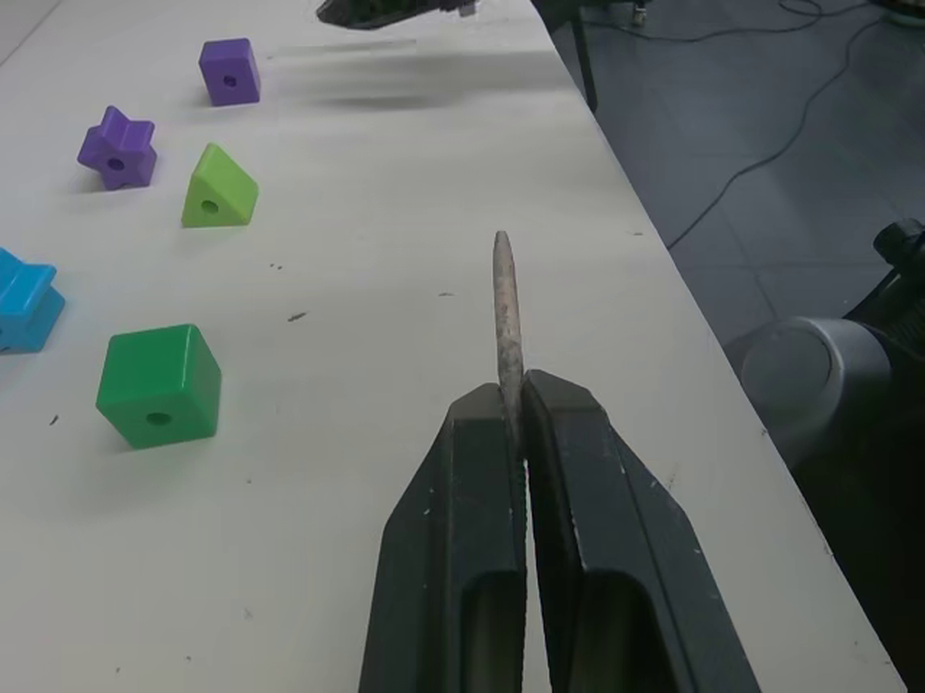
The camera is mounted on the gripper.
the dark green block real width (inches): 1.6
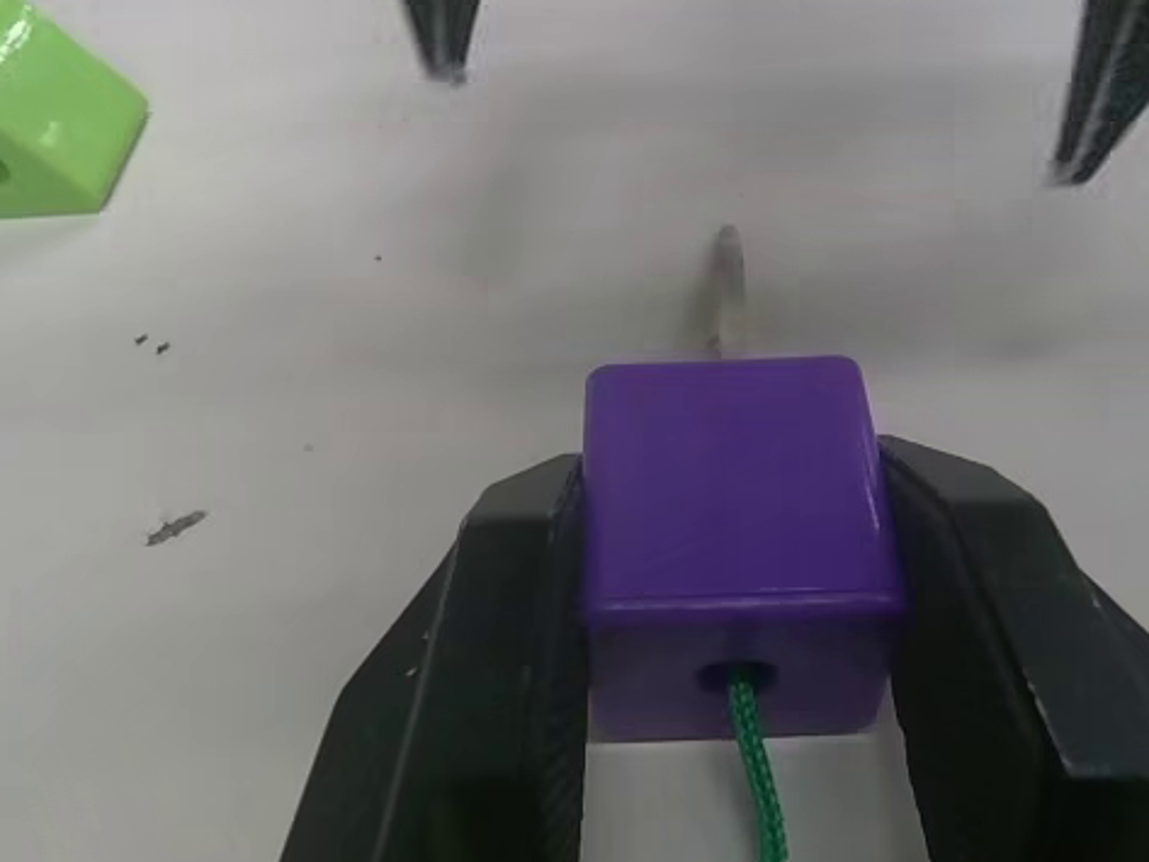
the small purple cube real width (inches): 1.1
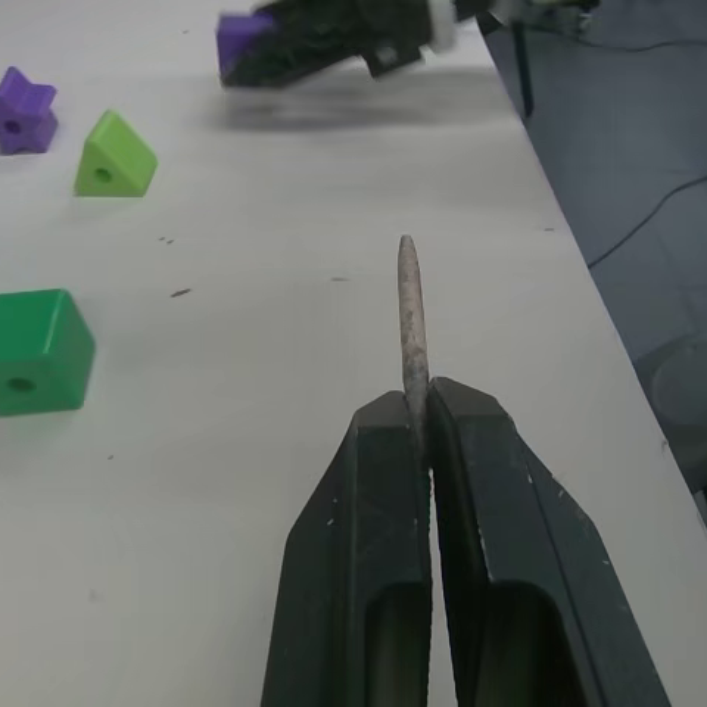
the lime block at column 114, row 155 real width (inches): 1.4
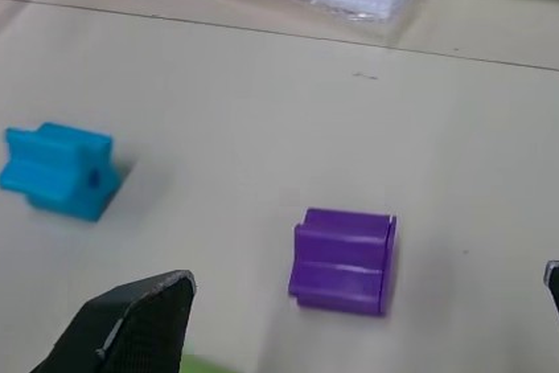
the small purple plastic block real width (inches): 1.2
